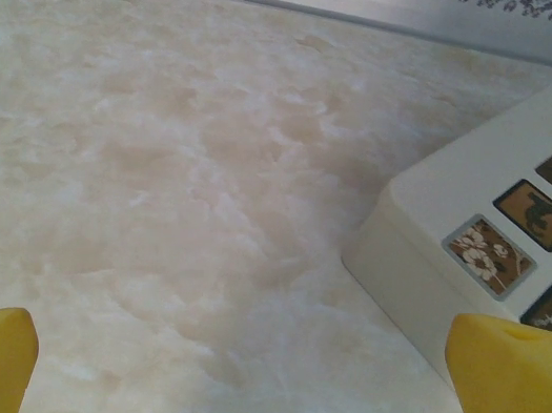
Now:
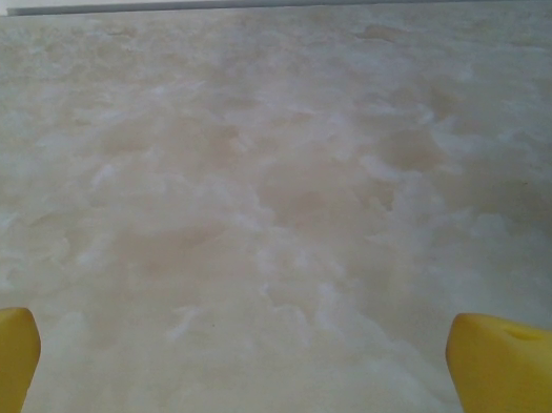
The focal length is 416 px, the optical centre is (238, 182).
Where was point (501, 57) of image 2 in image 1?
[387, 79]
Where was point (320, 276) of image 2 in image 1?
[223, 188]
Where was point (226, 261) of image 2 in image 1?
[171, 170]
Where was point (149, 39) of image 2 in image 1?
[146, 9]
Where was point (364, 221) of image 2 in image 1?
[258, 164]
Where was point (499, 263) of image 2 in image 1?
[325, 200]
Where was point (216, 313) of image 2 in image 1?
[159, 196]
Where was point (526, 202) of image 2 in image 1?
[356, 172]
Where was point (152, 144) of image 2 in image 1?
[137, 91]
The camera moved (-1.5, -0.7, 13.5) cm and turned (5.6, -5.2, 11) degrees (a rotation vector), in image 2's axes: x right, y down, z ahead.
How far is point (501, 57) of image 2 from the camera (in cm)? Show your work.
Match in image 1: (387, 79)
Lens distortion: small
Corrected for the turn = (387, 79) rotated by (-5.6, 5.2, -11) degrees = (408, 88)
Shift in x = 408 - 501 = -93 px
Pixels from centre = 408 - 238 = 170 px
Depth = (focal length · move right - pixels from centre · move ahead) / shift = (416 · (-1.5) - 170 · 13.5) / (-93) = (-624 - 2295) / (-93) = -2919 / (-93) = 31.4 cm
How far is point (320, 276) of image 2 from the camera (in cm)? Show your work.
Match in image 1: (223, 188)
Lens distortion: small
Corrected for the turn = (223, 188) rotated by (-5.6, 5.2, -11) degrees = (266, 228)
Shift in x = 266 - 320 = -54 px
Pixels from centre = 266 - 238 = 28 px
Depth = (focal length · move right - pixels from centre · move ahead) / shift = (416 · (-1.5) - 28 · 13.5) / (-54) = (-624 - 378) / (-54) = -1002 / (-54) = 18.6 cm
